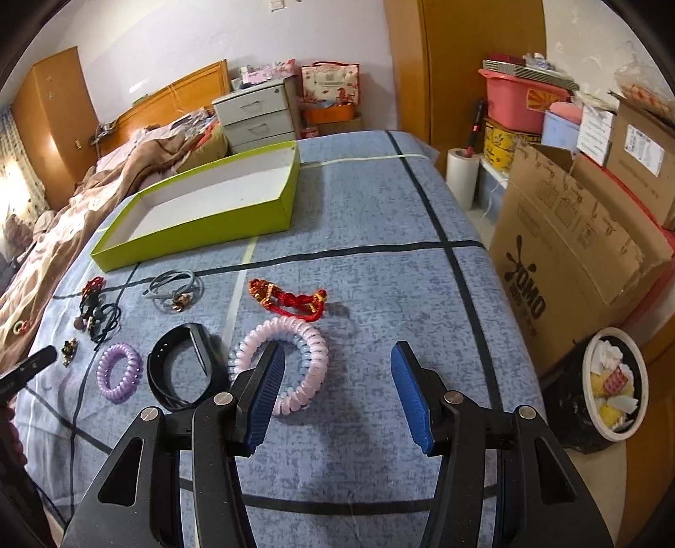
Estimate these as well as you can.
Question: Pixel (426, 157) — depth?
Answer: 28.0 centimetres

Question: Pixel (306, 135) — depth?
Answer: 132.2 centimetres

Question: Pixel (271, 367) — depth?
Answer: 9.7 centimetres

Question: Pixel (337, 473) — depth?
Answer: 9.7 centimetres

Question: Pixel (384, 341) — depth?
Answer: 13.8 centimetres

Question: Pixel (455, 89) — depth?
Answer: 68.2 centimetres

